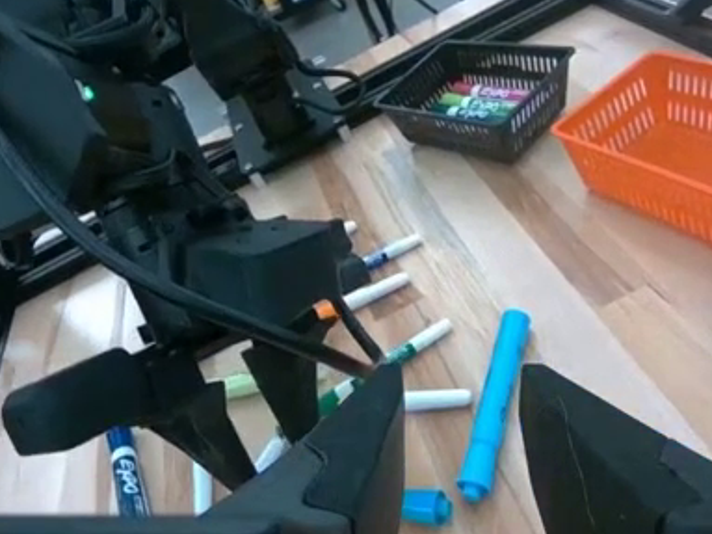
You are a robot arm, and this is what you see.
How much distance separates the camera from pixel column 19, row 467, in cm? I'd say 50 cm.
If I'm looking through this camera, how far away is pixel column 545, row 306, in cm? About 39 cm from the camera.
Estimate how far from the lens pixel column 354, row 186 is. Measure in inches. The depth is 23 in.
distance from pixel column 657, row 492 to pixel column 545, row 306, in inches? That's roughly 14 in.
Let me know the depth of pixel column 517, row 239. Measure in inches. About 18 in from the camera.
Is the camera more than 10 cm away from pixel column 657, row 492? nope
